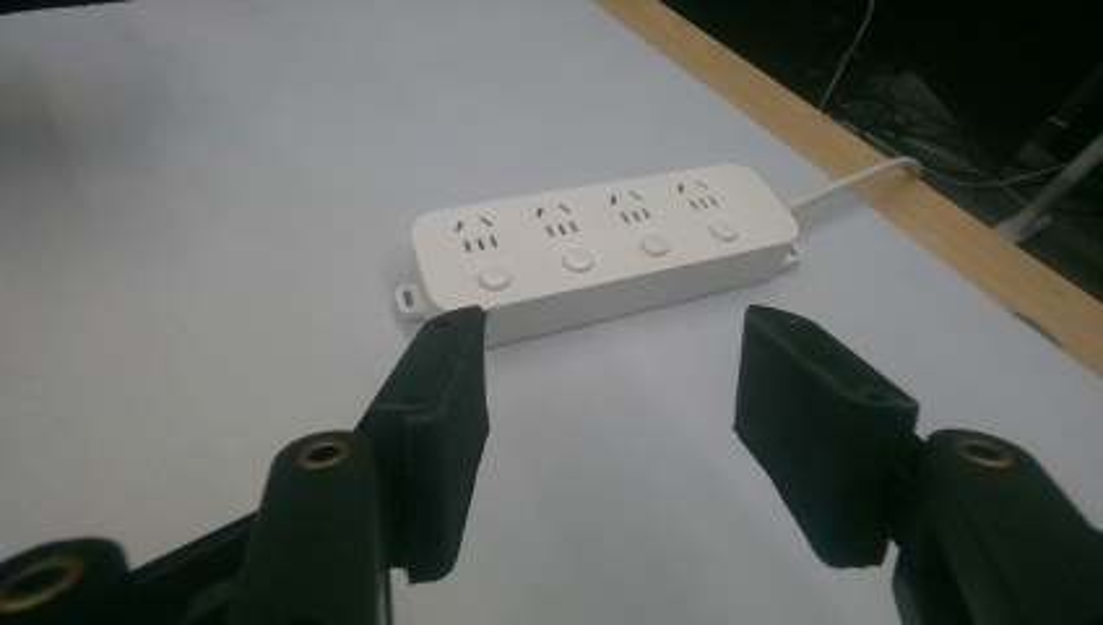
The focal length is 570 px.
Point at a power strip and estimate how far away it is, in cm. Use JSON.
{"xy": [584, 253], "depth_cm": 27.5}
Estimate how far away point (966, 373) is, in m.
0.299
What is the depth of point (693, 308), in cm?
30.6
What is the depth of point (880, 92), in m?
1.879
